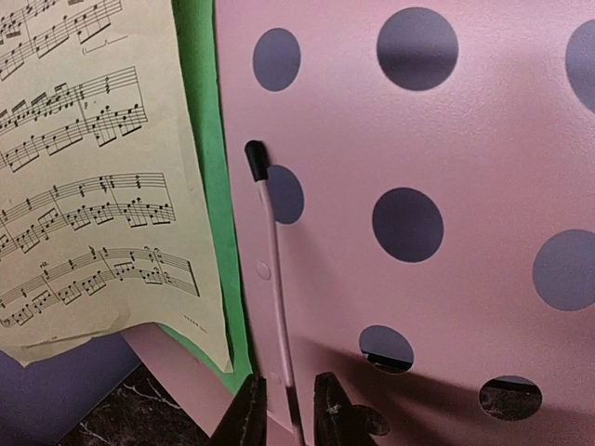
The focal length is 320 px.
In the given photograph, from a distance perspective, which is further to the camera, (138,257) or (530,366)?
(138,257)

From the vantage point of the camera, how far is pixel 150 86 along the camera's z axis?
0.350 ft

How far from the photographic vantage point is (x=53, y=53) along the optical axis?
0.296 feet

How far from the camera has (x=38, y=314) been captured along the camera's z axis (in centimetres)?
15.8

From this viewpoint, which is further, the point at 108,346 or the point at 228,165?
the point at 108,346

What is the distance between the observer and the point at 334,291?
0.10 meters

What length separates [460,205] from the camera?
0.07 m

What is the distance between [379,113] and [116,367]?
900 mm

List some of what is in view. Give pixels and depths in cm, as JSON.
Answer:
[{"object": "thin pink page-holder rod", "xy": [274, 269], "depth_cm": 10.3}]

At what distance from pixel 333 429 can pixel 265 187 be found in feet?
0.24

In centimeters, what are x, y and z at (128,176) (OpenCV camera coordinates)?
(-7.3, -2.2, 13.1)

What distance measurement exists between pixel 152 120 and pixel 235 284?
0.256ft

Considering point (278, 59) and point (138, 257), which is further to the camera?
point (138, 257)

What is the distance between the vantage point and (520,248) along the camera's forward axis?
0.189 ft

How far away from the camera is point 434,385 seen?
82 mm

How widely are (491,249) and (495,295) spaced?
0.040ft

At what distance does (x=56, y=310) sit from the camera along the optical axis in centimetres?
16.6

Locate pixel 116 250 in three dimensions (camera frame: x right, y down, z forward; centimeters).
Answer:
(-9.7, 1.5, 16.2)
